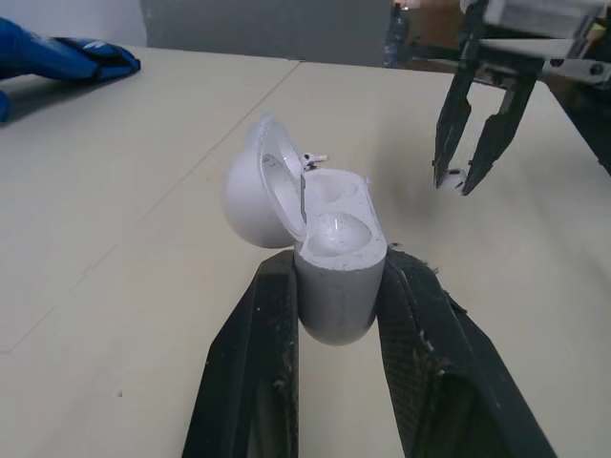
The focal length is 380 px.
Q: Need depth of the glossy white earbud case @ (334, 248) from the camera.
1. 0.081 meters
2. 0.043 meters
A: 1
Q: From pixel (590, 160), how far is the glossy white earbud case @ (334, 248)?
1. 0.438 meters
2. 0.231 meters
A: 1
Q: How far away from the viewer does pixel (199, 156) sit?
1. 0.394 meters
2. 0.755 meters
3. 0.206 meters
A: 1
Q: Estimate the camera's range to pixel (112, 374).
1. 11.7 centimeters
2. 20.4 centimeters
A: 2
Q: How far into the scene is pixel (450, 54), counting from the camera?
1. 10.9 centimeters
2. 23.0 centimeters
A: 2
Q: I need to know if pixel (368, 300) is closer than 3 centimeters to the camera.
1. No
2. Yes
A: 1
